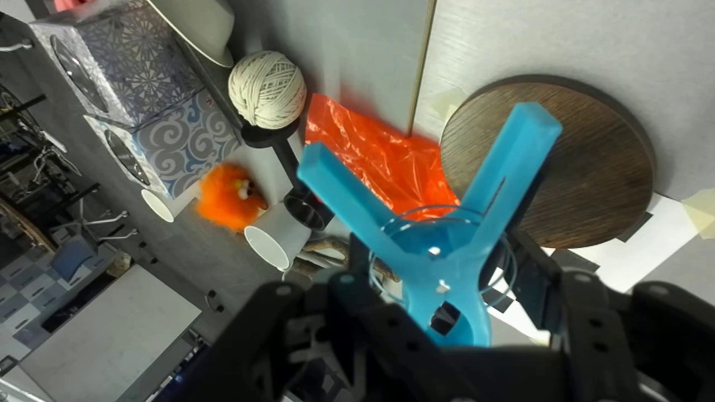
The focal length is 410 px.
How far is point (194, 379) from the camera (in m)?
0.09
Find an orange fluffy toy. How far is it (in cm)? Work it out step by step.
Pixel: (228, 196)
Edge pixels: (205, 219), (252, 178)
Span in pixels = sqrt((252 - 205)^2 + (219 - 178)^2) = 62 px
Actual span ≈ 10.3 cm
Depth = focal length * actual span / span in pixels = 410 * 10.3 / 62 = 68.1 cm
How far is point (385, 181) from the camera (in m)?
0.45
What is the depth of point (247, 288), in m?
4.11
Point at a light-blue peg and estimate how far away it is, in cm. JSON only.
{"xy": [441, 268], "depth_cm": 16.3}
